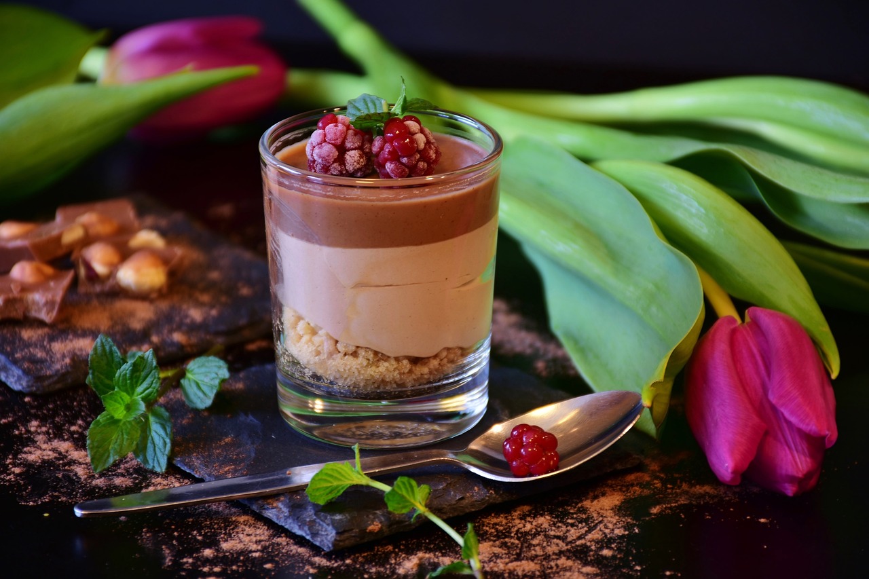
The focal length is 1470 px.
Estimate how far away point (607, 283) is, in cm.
41.4
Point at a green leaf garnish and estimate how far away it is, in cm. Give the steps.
Position in the image: (396, 503)
Endpoints: (322, 467), (478, 552)
Apparent size = √((478 − 322)² + (552 − 467)²) = 178 px
Actual size ≈ 4.2 cm
Depth = focal length × actual size / apparent size = 1470 × 4.2 / 178 = 34.7 cm
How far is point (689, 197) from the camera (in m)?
0.414
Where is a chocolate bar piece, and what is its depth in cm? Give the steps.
Position in the image: (126, 264)
Endpoints: (76, 270), (180, 258)
Apparent size = √((180 − 76)² + (270 − 258)²) = 105 px
Actual size ≈ 3.3 cm
Depth = focal length × actual size / apparent size = 1470 × 3.3 / 105 = 46.2 cm
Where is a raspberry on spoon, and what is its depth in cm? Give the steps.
Position in the image: (531, 451)
Endpoints: (506, 439), (557, 463)
Apparent size = √((557 − 506)² + (463 − 439)²) = 56 px
Actual size ≈ 1.4 cm
Depth = focal length × actual size / apparent size = 1470 × 1.4 / 56 = 36.8 cm
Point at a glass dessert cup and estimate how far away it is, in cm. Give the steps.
Position in the image: (382, 288)
Endpoints: (377, 445), (416, 111)
Apparent size = √((416 − 377)² + (445 − 111)²) = 336 px
Actual size ≈ 8.5 cm
Depth = focal length × actual size / apparent size = 1470 × 8.5 / 336 = 37.2 cm
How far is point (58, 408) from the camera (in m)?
0.408
